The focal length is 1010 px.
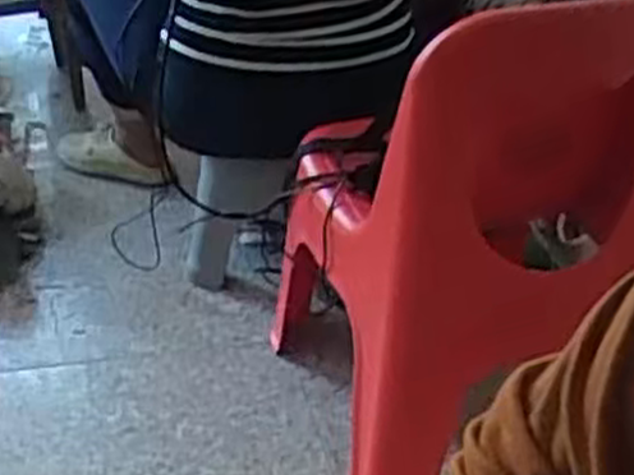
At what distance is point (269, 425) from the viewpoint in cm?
126.5

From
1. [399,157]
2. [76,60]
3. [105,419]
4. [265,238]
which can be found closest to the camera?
[399,157]

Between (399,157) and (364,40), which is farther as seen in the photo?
(364,40)

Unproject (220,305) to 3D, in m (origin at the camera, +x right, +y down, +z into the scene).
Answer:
(-0.139, 0.099, 1.457)

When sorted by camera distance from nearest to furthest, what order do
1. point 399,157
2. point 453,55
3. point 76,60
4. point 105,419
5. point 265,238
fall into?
point 453,55 → point 399,157 → point 105,419 → point 265,238 → point 76,60

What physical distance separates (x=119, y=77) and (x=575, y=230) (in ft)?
2.458

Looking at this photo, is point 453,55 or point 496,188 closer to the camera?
point 453,55

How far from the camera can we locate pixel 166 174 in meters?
1.648

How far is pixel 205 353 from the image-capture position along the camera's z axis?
4.493 feet

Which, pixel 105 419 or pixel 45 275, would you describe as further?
pixel 45 275

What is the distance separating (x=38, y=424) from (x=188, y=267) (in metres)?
0.349

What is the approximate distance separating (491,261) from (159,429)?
460 millimetres

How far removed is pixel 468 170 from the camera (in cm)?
99.9

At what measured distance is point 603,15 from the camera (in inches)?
36.55

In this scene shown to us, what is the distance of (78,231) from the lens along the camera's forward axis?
5.268ft

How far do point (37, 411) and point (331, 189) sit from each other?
47.5cm

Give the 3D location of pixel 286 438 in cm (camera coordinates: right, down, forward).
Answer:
(-3.7, 24.7, 125.1)

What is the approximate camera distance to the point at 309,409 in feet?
4.210

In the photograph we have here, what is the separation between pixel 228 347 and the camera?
54.34 inches

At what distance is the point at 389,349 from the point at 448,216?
193 mm

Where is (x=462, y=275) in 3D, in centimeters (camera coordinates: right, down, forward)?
(15.7, 4.1, 111.3)

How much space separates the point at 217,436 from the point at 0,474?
10.31 inches

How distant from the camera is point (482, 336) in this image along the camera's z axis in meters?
1.176
